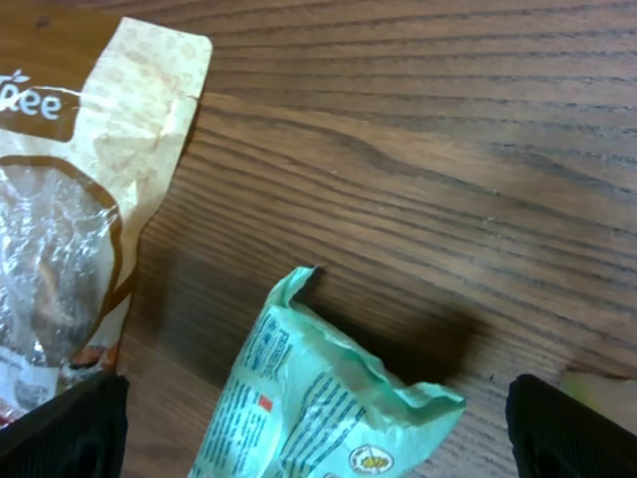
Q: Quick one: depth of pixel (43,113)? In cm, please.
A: Its depth is about 18.0 centimetres.
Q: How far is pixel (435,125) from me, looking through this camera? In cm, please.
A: Approximately 14.5 centimetres.
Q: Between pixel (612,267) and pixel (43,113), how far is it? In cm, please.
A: Just about 21.7 centimetres.
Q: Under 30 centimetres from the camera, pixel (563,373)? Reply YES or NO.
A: YES
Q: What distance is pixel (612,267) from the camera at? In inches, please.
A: Close to 4.8 inches.
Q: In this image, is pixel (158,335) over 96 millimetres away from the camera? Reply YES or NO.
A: YES
